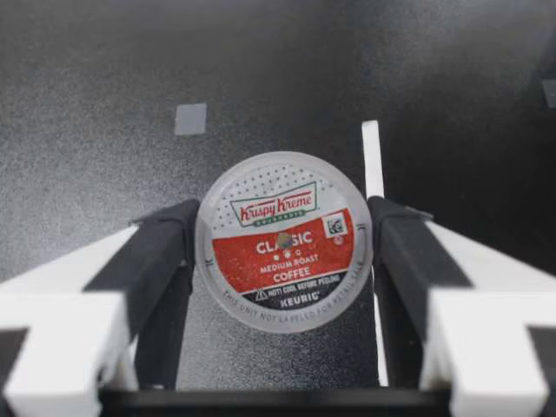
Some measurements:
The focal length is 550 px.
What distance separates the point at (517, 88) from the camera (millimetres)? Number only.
316
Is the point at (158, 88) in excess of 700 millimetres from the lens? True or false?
false
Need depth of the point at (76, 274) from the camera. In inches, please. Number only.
3.0
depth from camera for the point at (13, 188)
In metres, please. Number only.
0.331
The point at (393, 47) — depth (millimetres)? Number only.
339
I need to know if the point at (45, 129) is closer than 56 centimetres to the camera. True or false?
true
